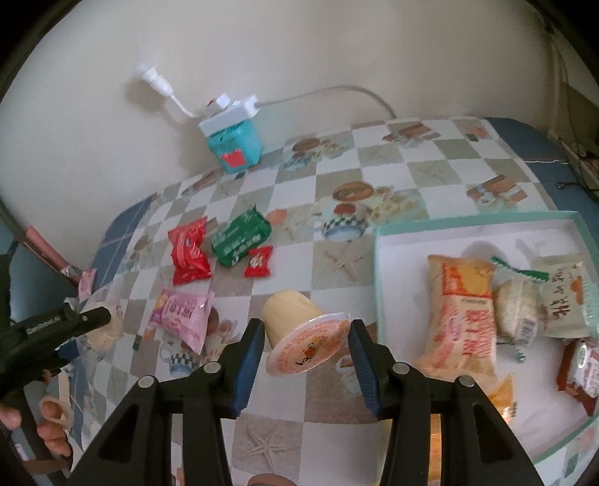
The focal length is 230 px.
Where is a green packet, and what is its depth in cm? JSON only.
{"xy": [242, 236], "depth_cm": 26.4}
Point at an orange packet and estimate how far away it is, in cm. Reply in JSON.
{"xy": [464, 318], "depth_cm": 12.8}
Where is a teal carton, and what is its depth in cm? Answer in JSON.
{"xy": [236, 148], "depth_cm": 36.6}
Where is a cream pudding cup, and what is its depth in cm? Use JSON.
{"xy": [296, 322], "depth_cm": 10.2}
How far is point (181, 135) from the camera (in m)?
0.405
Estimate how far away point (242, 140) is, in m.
0.355
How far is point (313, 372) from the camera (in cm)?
18.0
